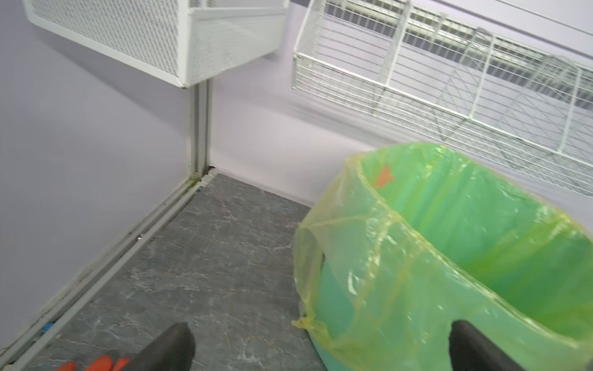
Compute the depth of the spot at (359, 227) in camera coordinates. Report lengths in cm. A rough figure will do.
That's 20 cm.

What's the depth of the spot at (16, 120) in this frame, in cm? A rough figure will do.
The camera is 27 cm from the spot at (16, 120).

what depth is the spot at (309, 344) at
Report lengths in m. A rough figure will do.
I'd estimate 0.37 m.

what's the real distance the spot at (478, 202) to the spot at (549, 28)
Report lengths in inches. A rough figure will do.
11 in

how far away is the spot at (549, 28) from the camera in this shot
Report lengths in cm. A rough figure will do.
I'd say 37 cm.

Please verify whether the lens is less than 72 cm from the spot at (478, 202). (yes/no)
Yes.

